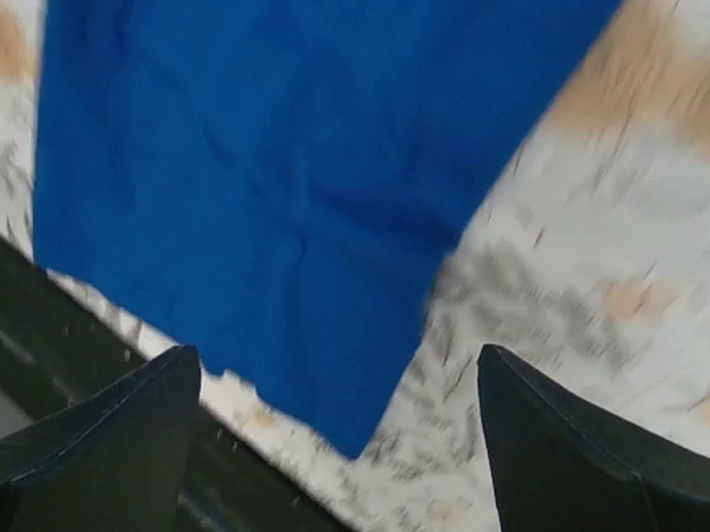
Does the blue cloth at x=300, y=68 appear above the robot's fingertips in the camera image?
yes
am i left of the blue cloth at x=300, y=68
no
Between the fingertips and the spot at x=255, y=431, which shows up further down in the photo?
the spot at x=255, y=431
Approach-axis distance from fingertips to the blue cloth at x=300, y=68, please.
approximately 12.5 centimetres
